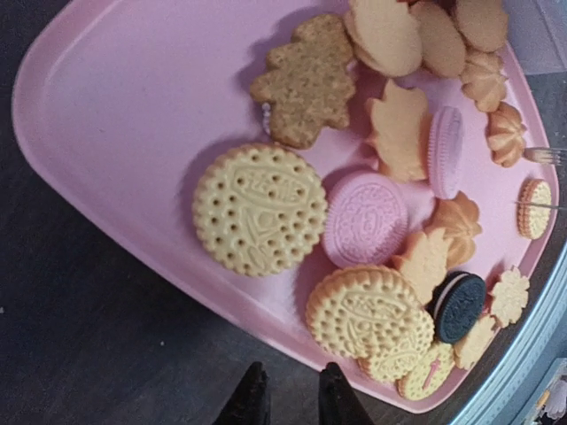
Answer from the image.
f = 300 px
I need the leaf-shaped cookie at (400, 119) at the pink tray at (130, 96). Do I move it left or right in the picture?
a: right
b: left
Answer:
b
Would the gripper's fingertips pass the pink tray at (130, 96) on a forward move of 5.7 centimeters?
a: Yes
b: No
Answer:
a
do the fingertips overshoot the leaf-shaped cookie when the gripper goes 3 centimeters forward?
a: Yes
b: No
Answer:
b
